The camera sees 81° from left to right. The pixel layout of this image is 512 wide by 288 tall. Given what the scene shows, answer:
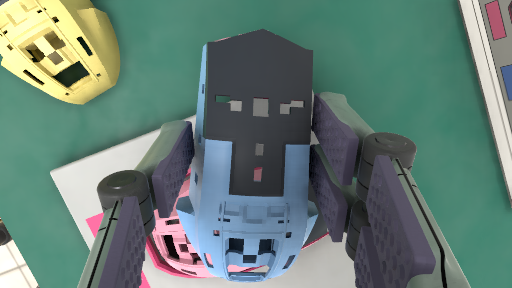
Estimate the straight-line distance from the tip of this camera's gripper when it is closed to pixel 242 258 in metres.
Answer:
0.05

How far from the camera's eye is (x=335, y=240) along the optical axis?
0.370 ft

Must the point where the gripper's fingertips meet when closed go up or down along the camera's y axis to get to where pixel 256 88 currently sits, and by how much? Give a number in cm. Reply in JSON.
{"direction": "up", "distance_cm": 2.7}

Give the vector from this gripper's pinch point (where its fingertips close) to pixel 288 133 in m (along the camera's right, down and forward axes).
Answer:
(0.015, -0.009, -0.010)

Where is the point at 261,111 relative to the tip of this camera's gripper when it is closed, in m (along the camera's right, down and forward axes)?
(0.005, -0.027, 0.080)

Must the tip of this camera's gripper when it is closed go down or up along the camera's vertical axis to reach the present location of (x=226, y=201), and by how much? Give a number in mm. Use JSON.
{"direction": "down", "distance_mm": 19}

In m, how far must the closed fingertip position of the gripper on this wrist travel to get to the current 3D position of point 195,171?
0.03

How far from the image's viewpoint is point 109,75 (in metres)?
0.20

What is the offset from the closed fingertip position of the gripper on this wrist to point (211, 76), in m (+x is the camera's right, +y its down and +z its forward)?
(-0.017, -0.032, -0.006)

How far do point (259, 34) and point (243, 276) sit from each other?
4.49 inches

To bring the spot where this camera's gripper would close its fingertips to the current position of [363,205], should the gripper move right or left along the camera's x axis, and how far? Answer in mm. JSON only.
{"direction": "right", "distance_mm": 38}

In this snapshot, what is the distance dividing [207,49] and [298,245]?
0.10m

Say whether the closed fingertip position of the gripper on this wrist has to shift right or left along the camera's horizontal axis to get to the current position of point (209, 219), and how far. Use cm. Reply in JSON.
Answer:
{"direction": "left", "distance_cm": 1.8}

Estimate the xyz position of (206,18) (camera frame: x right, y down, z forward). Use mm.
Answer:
(-35, -88, 209)

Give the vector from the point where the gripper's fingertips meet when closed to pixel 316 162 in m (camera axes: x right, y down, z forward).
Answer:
(0.029, 0.004, 0.006)

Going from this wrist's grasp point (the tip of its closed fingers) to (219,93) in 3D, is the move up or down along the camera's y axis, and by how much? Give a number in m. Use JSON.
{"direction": "up", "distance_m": 0.025}

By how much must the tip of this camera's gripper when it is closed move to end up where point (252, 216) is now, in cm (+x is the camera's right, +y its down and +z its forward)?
(0.0, 2.5, -0.8)

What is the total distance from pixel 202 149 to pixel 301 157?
0.04 meters

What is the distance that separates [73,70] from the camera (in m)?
0.21

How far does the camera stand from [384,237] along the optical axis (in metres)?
0.07
